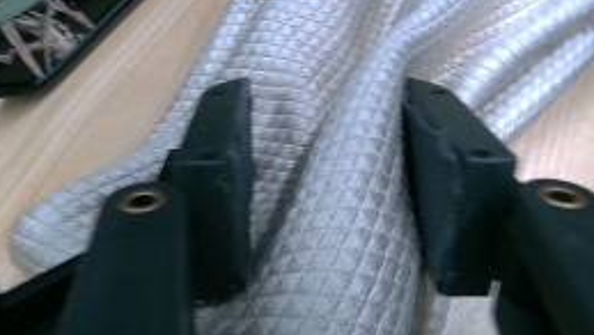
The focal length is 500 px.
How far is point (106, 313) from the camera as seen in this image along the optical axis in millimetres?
53

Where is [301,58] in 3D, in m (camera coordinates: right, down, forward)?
(0.001, -0.024, 0.110)

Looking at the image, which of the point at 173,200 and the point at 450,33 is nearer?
the point at 173,200

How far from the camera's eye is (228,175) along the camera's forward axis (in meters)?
0.074

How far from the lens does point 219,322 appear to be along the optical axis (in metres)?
0.080

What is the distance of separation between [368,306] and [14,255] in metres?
0.066

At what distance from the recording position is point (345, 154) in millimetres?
91

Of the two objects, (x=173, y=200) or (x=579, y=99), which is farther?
(x=579, y=99)

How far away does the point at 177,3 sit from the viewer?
0.133m

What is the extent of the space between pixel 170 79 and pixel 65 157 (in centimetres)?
3.1

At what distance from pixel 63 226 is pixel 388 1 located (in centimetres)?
9.3

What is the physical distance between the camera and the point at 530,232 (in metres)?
0.066

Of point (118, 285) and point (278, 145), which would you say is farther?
point (278, 145)

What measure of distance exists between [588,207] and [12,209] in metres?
0.108

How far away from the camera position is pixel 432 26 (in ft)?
0.370

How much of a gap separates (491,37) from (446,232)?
2.30 inches

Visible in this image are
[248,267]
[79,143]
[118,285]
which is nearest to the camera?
[118,285]

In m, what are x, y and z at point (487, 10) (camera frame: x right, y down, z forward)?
(0.046, -0.038, 0.118)

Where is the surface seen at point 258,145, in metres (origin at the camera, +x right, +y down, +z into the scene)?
(-0.008, -0.004, 0.100)

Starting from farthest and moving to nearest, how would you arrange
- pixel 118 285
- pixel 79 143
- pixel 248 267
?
1. pixel 79 143
2. pixel 248 267
3. pixel 118 285

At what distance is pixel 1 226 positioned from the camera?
105 millimetres

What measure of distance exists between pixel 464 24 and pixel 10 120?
0.359ft

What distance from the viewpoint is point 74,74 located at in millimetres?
122
